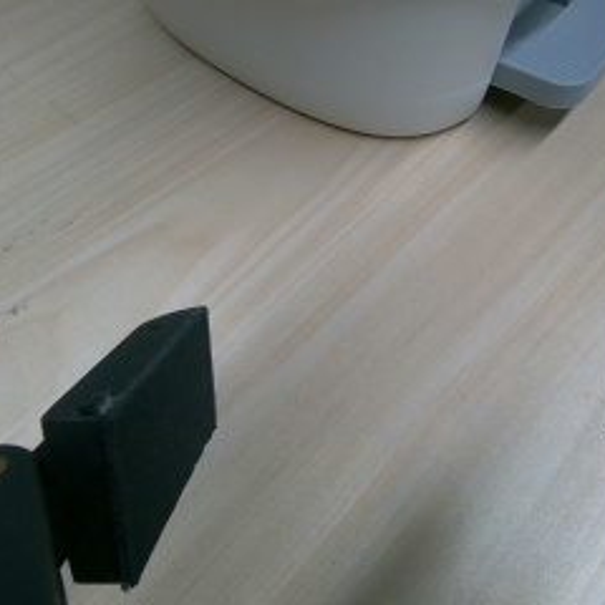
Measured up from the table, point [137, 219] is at 0 cm.
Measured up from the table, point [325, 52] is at 4 cm.
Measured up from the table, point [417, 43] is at 5 cm.
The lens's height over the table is 16 cm.
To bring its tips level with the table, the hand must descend 6 cm.
